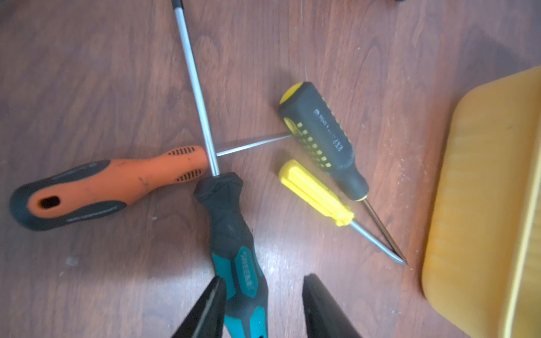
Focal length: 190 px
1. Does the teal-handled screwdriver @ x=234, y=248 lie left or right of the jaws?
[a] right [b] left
b
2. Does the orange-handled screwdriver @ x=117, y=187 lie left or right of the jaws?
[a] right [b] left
b
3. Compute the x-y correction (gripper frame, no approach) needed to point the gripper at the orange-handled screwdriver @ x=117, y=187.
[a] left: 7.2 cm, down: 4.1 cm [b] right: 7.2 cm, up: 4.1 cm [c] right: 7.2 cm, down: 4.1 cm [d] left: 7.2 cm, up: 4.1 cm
d
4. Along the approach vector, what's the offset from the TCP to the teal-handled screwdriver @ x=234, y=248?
1.5 cm.
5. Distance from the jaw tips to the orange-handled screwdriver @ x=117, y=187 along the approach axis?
1.7 cm.
